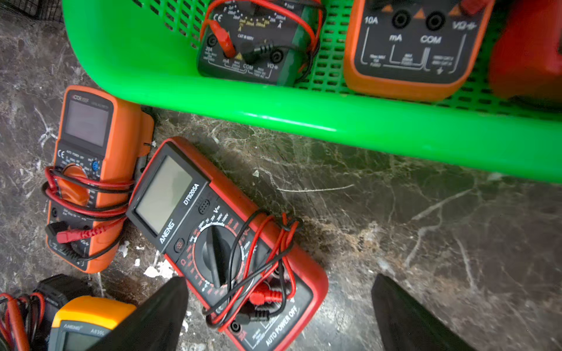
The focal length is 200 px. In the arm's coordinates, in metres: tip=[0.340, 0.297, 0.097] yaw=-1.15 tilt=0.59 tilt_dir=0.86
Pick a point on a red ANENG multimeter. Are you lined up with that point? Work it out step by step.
Red ANENG multimeter: pixel (190, 210)
Spot straight below the gripper: (299, 255)
Offset right in the image ≈ -0.096 m
Offset up in the image ≈ 0.027 m
Image right, in the arm's axes = (cos(yaw), sin(yaw)) = (cos(-1.15), sin(-1.15)) = (0.408, -0.913)
Image up, in the arm's axes = (-sin(yaw), cos(yaw)) = (0.913, 0.408)
Move = offset right × image right + offset up × image up = -0.096 × (0.408, -0.913) + 0.027 × (0.913, 0.408) = (-0.015, 0.099) m
Goal = tip + move = (0.340, 0.297) + (-0.015, 0.099) = (0.325, 0.396) m
Length of the move = √((-0.015)² + 0.099²) = 0.100 m
Lined up (within 0.02 m)? 0.100 ≥ 0.02, so no
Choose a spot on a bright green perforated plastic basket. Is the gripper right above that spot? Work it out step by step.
Bright green perforated plastic basket: pixel (133, 39)
Spot straight below the gripper: (299, 255)
Offset right in the image ≈ -0.097 m
Offset up in the image ≈ 0.132 m
Image right, in the arm's axes = (cos(yaw), sin(yaw)) = (cos(-1.15), sin(-1.15)) = (0.408, -0.913)
Image up, in the arm's axes = (-sin(yaw), cos(yaw)) = (0.913, 0.408)
Move = offset right × image right + offset up × image up = -0.097 × (0.408, -0.913) + 0.132 × (0.913, 0.408) = (0.081, 0.142) m
Goal = tip + move = (0.340, 0.297) + (0.081, 0.142) = (0.421, 0.439) m
Length of the move = √(0.081² + 0.142²) = 0.163 m
Lined up (within 0.02 m)? 0.163 ≥ 0.02, so no
